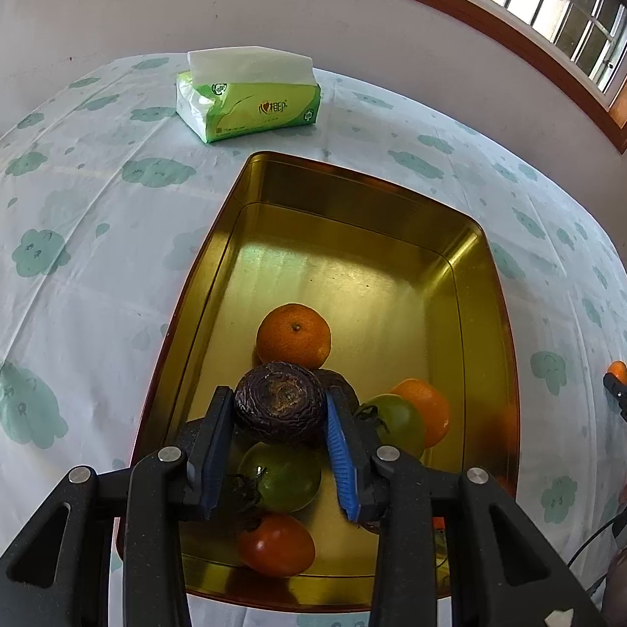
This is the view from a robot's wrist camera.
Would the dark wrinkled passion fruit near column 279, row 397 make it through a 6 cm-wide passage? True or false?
True.
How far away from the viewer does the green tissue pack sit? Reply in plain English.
It's about 22.5 cm away.
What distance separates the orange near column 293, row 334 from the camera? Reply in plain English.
The camera is 14.7 cm from the orange near column 293, row 334.
